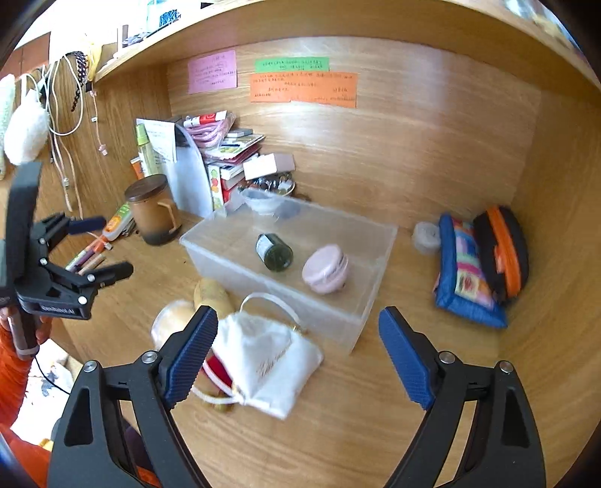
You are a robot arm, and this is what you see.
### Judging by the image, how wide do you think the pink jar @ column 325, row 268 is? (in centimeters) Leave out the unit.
5.8

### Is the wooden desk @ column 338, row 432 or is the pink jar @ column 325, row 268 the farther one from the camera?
pink jar

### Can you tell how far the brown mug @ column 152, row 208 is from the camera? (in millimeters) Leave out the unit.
341

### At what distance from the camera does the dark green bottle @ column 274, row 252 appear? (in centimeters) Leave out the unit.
32.4

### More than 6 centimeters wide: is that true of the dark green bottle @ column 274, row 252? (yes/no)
no

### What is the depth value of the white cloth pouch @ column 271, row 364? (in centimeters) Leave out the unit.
19.1

